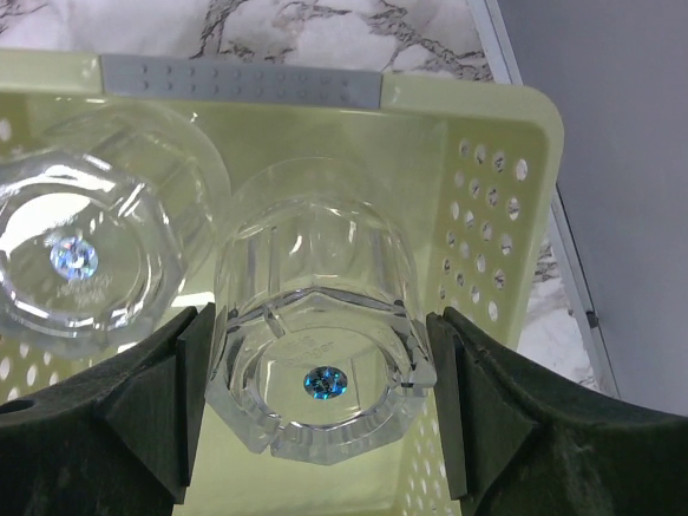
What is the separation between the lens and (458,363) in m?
0.106

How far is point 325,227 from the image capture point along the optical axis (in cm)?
14.6

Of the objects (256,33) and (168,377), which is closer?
(168,377)

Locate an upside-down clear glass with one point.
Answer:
(313,325)

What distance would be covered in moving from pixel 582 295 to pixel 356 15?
24.7cm

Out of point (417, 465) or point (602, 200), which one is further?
point (417, 465)

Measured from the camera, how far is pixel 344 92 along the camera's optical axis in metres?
0.138

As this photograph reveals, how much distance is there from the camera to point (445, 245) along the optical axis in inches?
9.42

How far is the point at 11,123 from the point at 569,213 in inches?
11.99

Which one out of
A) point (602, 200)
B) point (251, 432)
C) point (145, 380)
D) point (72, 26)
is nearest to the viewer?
point (145, 380)

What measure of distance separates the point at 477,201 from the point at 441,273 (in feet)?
0.173

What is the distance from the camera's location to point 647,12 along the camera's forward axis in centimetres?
17.3

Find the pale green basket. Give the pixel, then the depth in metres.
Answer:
(484, 183), 0.199 metres

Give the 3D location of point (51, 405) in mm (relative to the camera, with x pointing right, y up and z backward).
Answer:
(-47, -23, -73)

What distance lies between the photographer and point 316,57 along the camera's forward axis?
21.0 cm

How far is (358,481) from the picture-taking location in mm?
314

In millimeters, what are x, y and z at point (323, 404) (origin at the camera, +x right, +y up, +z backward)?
(-6, -42, -133)

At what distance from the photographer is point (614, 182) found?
24.5cm

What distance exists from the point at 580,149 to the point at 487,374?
214mm
